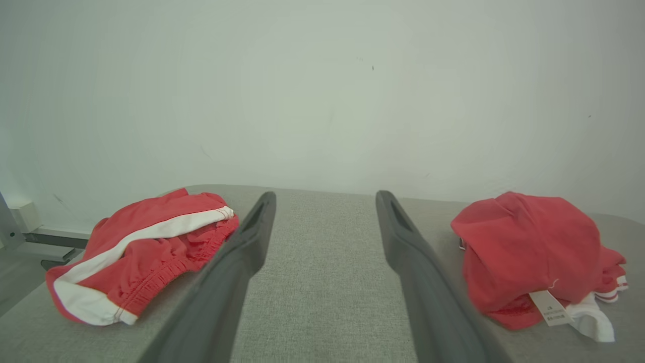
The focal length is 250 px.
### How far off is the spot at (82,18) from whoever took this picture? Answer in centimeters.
50.2 centimeters

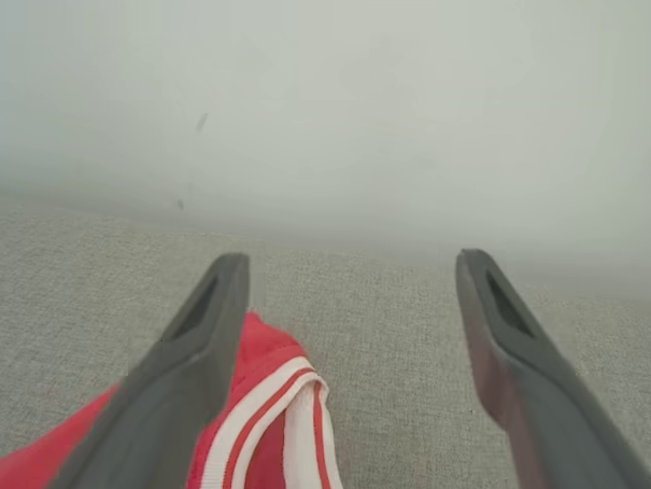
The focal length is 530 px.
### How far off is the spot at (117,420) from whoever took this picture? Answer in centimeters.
7.2 centimeters

